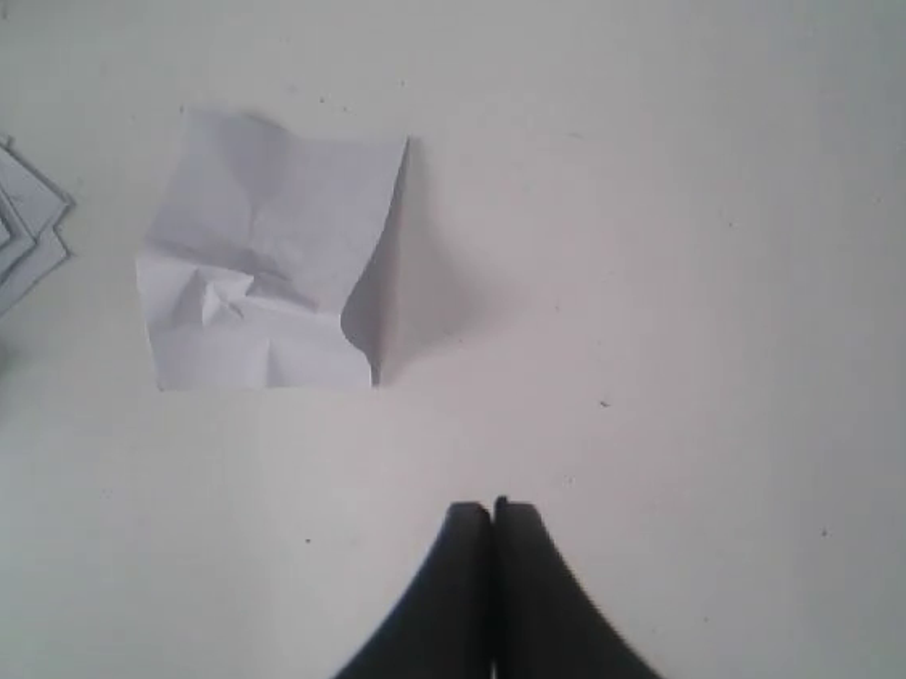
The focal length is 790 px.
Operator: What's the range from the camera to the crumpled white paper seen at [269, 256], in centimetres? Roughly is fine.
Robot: 36
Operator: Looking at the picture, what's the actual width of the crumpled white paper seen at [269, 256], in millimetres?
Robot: 107
